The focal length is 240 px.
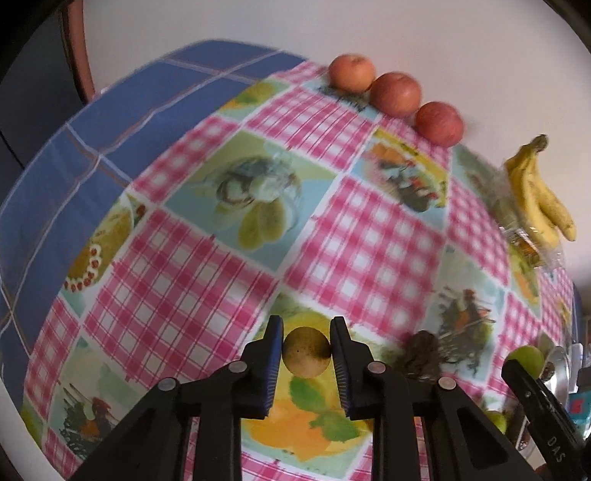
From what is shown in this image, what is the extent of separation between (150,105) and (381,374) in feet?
1.235

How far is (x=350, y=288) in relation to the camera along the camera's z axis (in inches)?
7.06

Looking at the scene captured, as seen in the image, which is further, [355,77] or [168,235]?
[355,77]

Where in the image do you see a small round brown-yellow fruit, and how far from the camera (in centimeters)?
[306,352], 10.2 centimeters

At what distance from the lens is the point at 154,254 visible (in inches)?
6.46

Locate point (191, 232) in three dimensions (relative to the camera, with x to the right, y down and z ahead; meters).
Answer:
(-0.084, -0.008, 0.177)

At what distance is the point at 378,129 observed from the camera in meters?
0.277

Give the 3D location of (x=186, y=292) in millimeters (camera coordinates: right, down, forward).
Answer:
(-80, 37, 157)

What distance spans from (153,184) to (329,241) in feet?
0.567

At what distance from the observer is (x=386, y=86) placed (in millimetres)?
269

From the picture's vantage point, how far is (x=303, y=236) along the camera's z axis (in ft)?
0.628

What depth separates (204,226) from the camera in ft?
0.593

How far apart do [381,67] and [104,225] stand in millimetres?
465

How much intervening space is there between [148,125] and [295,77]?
0.228m

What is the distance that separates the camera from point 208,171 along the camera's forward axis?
205 mm

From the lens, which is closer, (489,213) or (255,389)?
(255,389)

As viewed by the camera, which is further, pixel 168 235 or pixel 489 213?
pixel 489 213

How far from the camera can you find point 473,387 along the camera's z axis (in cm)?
15.3
